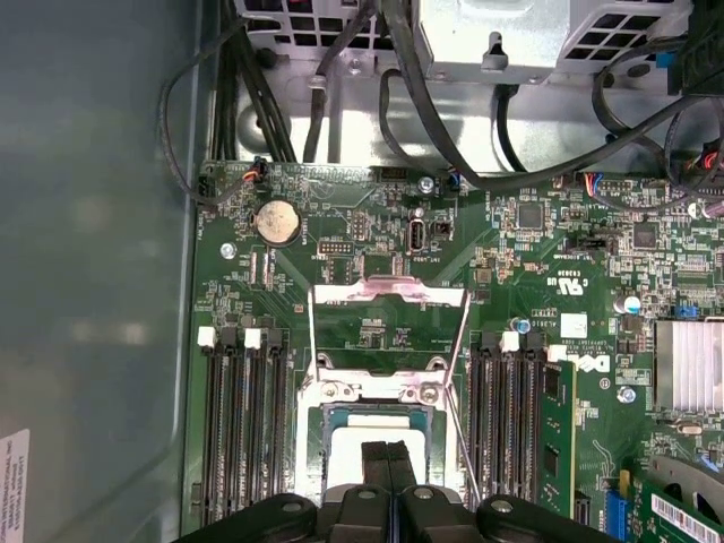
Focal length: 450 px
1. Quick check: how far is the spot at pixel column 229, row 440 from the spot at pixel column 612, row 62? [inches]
About 10.1 in apart.
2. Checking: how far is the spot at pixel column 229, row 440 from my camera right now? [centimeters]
I'd say 21.0 cm.
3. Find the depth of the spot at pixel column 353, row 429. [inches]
The camera is 8.1 in from the spot at pixel column 353, row 429.
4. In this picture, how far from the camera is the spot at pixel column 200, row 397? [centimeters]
That's 21.1 cm.
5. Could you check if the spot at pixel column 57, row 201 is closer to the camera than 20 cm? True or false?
true
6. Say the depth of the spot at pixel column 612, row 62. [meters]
Around 0.213 m.
